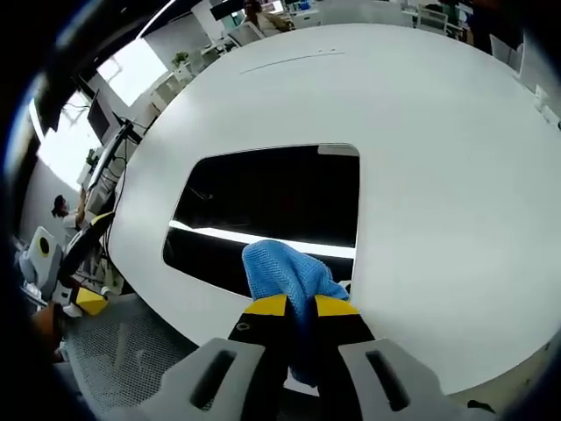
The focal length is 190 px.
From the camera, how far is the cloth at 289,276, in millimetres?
Close to 108 millimetres.
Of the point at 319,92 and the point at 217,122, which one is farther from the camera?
The point at 217,122 is further away.
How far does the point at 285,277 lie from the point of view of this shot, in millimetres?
It's about 107 millimetres away.
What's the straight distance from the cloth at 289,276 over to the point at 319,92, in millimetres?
~256 millimetres
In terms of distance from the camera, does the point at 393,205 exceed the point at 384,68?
No.
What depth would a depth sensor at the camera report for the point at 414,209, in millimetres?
129 millimetres.
